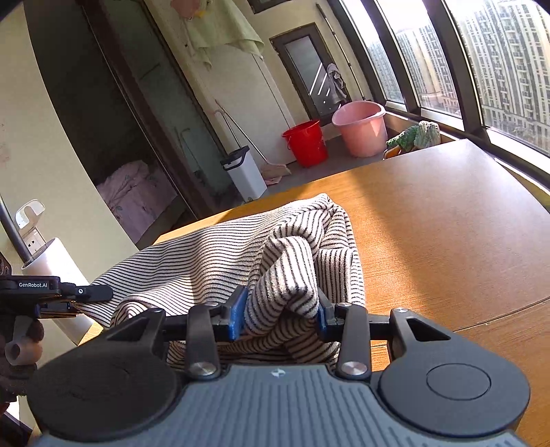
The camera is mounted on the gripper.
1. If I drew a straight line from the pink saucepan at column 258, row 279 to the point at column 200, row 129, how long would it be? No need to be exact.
not in this picture
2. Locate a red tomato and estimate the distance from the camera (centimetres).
not found
3. How much distance lies between the point at column 432, row 306 and the white bin at column 246, row 175, point to point? No need to be exact.
approx. 186 cm
